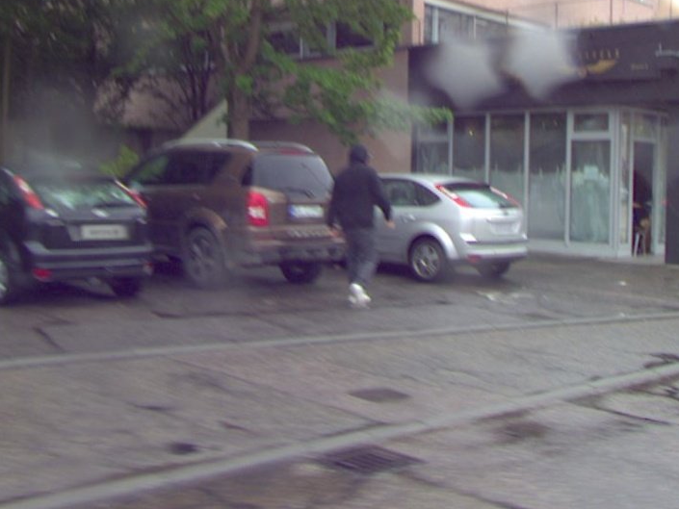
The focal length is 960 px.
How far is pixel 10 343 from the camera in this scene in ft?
26.7

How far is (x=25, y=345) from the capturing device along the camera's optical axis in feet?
26.3

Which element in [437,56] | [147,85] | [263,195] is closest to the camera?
[263,195]

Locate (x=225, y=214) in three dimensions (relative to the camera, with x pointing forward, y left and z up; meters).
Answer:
(11.50, 1.37, 0.47)

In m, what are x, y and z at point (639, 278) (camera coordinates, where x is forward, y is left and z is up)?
(14.69, -4.54, -0.34)

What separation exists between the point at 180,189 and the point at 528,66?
9.59m

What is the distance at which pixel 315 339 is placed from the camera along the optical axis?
9008mm

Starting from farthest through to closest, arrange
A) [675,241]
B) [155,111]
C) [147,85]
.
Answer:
[155,111]
[147,85]
[675,241]

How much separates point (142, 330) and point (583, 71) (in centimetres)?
1212

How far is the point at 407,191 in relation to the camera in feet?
47.5

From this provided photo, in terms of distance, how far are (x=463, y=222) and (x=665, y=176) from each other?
8.60 metres

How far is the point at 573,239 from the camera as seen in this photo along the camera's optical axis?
63.3 ft

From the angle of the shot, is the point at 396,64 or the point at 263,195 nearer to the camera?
the point at 263,195

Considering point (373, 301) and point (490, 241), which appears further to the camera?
point (490, 241)

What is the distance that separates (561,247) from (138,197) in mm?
10952

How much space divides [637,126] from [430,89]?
4.47 metres

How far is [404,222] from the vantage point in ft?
45.4

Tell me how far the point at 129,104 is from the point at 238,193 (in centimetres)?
1833

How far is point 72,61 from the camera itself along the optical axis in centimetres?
2263

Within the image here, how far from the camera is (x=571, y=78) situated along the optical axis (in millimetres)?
18486

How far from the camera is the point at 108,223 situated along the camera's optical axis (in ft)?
33.4

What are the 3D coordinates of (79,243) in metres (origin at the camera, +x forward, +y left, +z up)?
(9.97, 2.73, 0.10)
